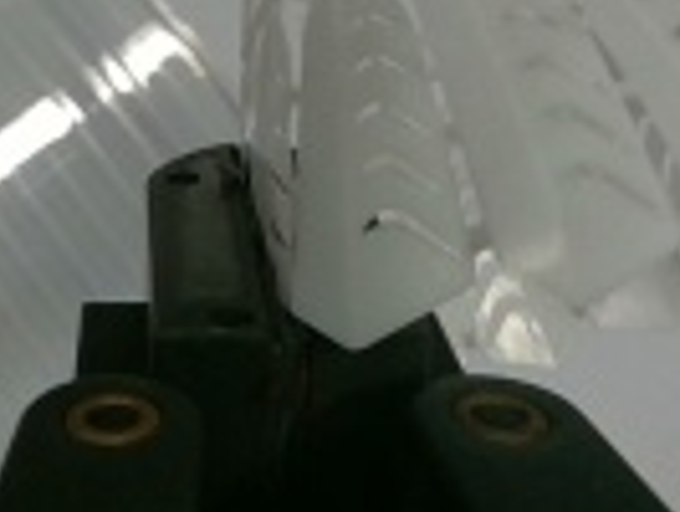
Measure how far the spot at pixel <33, 176> and the spot at pixel <391, 345> are from each other. Give it in m. Reply in plain English.
Answer: It comes to 0.21 meters.
Measure how far the spot at pixel <207, 396> and the spot at pixel <145, 130> are from each other. Give it in m. Reply in plain English.
Answer: It comes to 0.20 meters.
Measure how far the spot at pixel <7, 320> and the spot at pixel <493, 437> are from each other. Give it in m. Reply in plain English.
Answer: It comes to 0.21 meters.
How far is the spot at pixel <345, 345> from where the picture was taken (m)? Reply in plain English.
Answer: It's about 0.09 meters away.
What's the camera's distance to the spot at pixel <33, 176> (m)? Reply in plain English.
Answer: 0.28 meters from the camera.
